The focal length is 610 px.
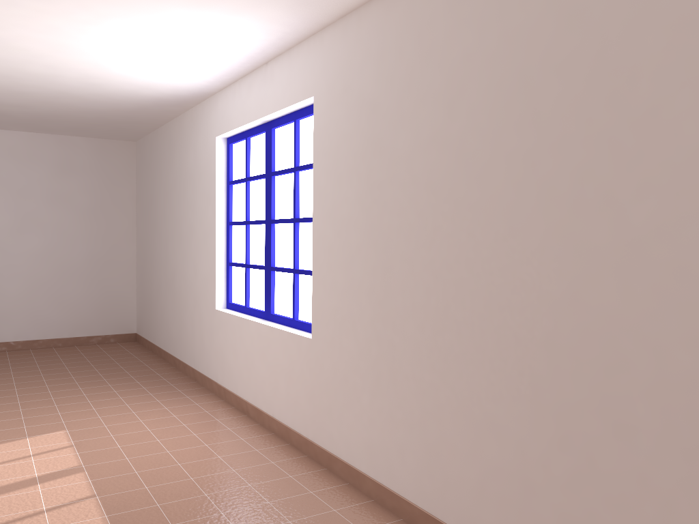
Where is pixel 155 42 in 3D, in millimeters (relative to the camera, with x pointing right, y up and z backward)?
(-1187, 1346, -3714)

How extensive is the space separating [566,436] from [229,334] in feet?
10.6

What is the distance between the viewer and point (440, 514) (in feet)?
8.55

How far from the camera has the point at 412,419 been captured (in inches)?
109

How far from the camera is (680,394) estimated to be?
1707 millimetres

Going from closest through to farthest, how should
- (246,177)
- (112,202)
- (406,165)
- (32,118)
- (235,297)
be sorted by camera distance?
(406,165), (246,177), (235,297), (32,118), (112,202)

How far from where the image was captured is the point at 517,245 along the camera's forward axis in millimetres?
2218

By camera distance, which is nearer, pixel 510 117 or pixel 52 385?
pixel 510 117

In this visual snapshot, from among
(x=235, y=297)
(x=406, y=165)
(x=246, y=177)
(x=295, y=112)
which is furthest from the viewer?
(x=235, y=297)

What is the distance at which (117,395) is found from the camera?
4.99 meters

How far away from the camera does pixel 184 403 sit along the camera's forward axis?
4.76 meters

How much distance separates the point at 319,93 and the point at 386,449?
2.00m

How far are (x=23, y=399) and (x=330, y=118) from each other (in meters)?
3.45

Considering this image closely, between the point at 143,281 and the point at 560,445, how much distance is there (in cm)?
616

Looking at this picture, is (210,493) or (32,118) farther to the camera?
(32,118)

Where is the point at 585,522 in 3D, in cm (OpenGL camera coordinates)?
(77, -85, -198)

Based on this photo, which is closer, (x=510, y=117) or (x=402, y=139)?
(x=510, y=117)

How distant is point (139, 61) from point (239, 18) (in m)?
1.17

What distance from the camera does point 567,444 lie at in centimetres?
204

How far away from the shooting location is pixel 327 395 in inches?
135

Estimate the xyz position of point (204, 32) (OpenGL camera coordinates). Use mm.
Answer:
(-843, 1335, -3519)

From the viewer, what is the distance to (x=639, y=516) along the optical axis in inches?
71.5

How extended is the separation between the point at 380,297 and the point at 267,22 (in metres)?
1.66
